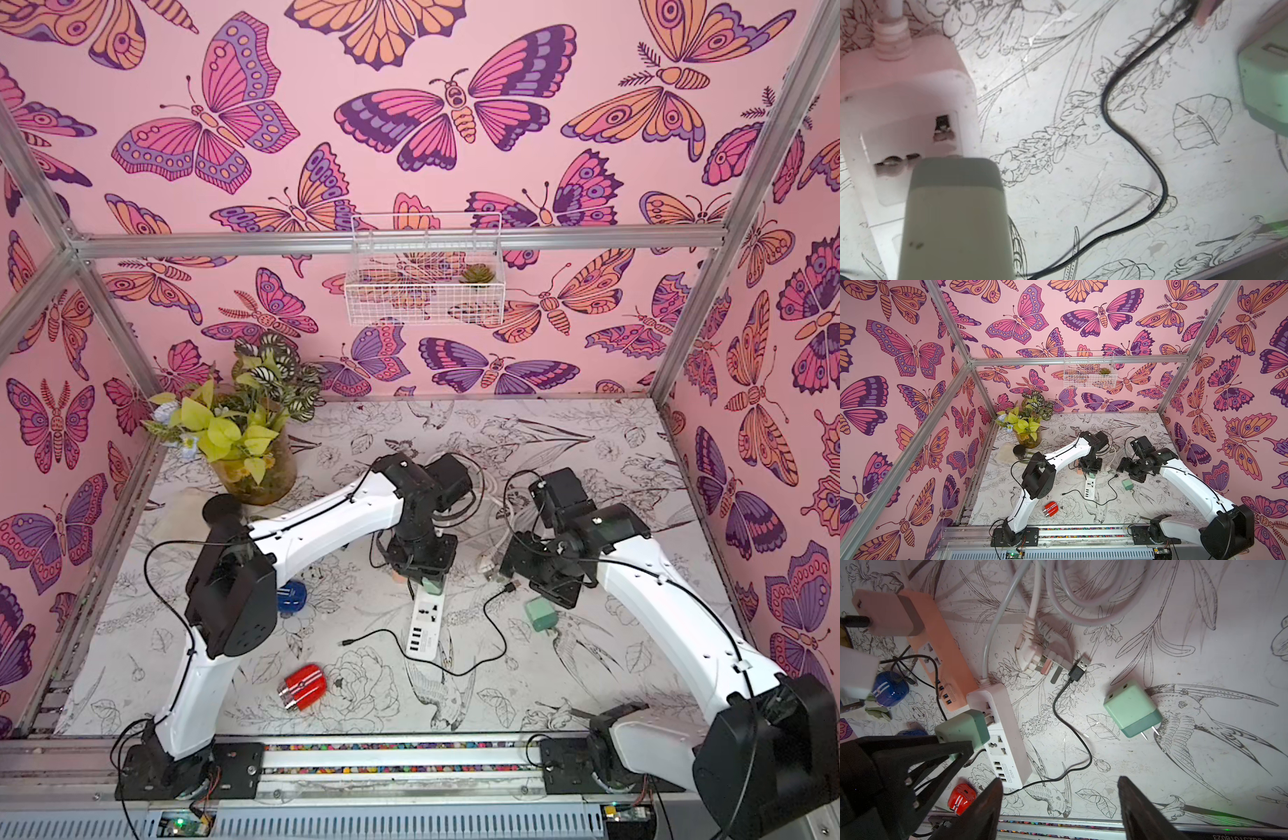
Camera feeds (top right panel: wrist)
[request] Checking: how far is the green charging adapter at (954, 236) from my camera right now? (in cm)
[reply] around 7.3 centimeters
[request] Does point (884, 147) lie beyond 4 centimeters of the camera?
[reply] yes
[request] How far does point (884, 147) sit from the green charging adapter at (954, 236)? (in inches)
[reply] around 2.0 inches
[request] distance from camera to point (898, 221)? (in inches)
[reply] around 4.8 inches
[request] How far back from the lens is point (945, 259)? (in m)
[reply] around 0.068 meters
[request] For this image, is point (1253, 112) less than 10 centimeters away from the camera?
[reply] no
